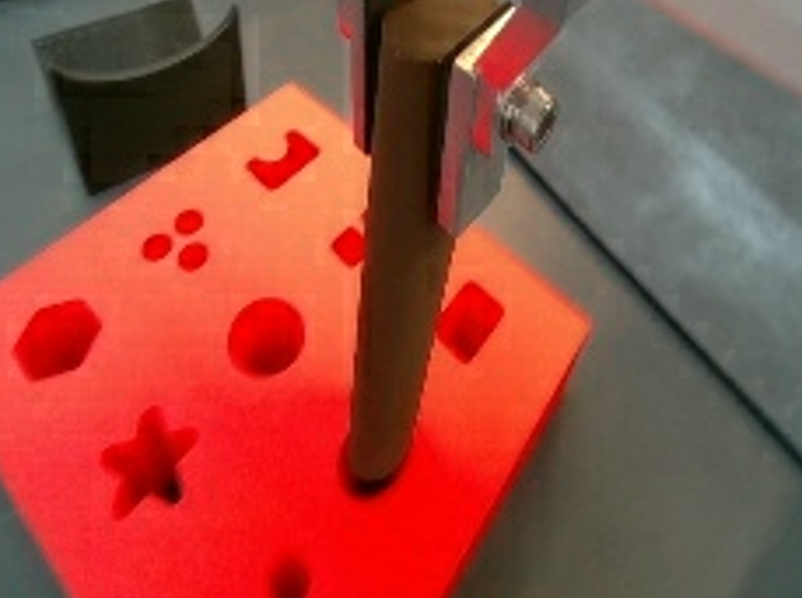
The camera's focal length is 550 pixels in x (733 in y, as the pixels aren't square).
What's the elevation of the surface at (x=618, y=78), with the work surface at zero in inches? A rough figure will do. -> Its height is 2 inches.
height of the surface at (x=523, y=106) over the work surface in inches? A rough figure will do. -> Its height is 8 inches.
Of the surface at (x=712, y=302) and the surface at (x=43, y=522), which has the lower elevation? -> It's the surface at (x=712, y=302).
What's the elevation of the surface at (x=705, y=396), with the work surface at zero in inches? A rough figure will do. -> It's 0 inches up.
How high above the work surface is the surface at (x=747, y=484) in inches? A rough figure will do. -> Its height is 0 inches.
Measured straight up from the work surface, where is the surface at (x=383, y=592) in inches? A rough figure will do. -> Its height is 2 inches.
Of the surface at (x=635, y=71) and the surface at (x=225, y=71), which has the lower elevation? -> The surface at (x=225, y=71) is lower.
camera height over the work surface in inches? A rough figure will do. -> It's 10 inches up.
